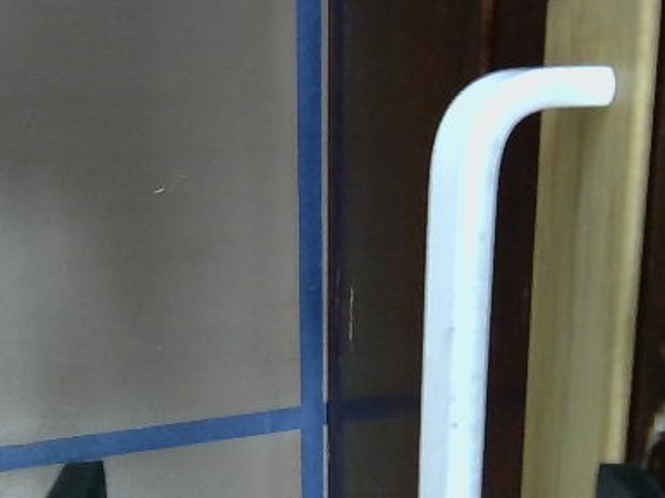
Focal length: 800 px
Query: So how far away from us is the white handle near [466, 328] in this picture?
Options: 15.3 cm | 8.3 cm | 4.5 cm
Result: 15.3 cm
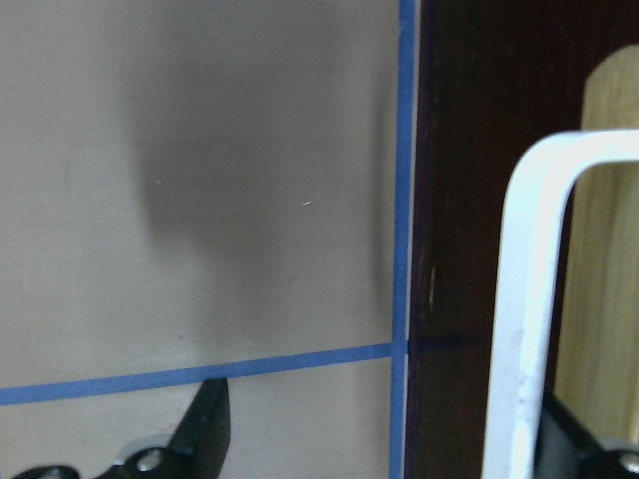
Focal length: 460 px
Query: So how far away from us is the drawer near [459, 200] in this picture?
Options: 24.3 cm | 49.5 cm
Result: 24.3 cm
